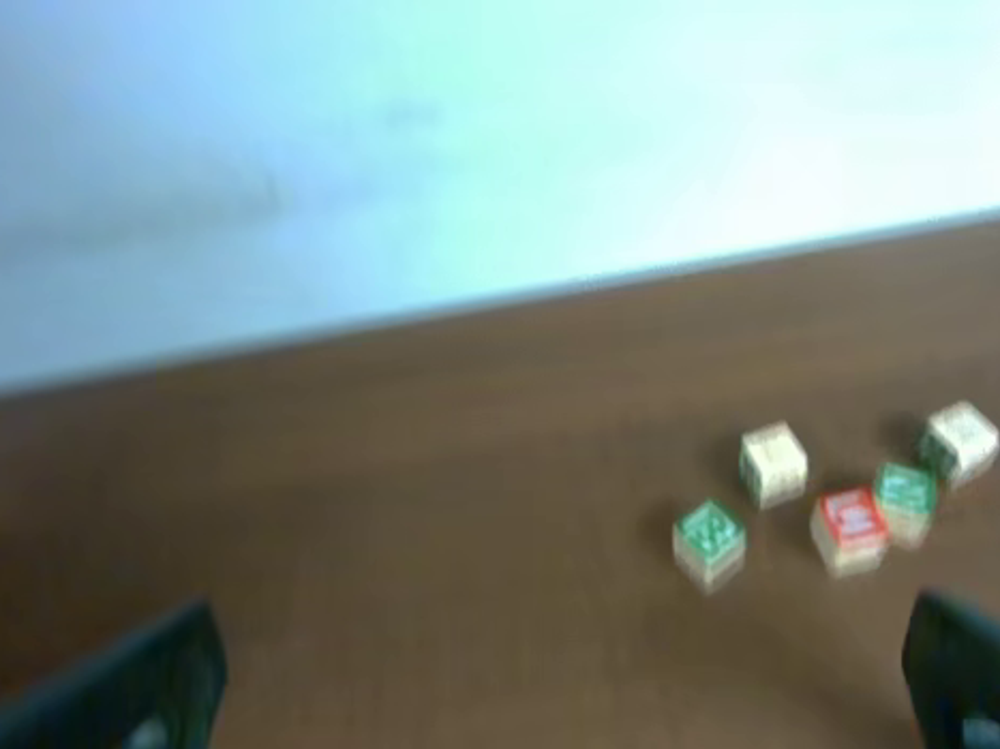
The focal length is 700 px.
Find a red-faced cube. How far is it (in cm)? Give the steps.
Location: (851, 531)
Endpoints: (841, 492), (858, 569)
Apparent size = √((858 − 841)² + (569 − 492)²) = 79 px
Real size ≈ 4.7 cm
Depth = focal length × real size ÷ apparent size = 700 × 4.7 ÷ 79 = 41.6 cm
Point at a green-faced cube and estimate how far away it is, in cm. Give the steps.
Location: (707, 533)
Endpoints: (684, 570), (735, 518)
Apparent size = √((735 − 684)² + (570 − 518)²) = 73 px
Real size ≈ 4.4 cm
Depth = focal length × real size ÷ apparent size = 700 × 4.4 ÷ 73 = 42.2 cm
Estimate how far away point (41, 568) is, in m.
0.47
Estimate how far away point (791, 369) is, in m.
0.50
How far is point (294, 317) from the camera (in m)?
0.58
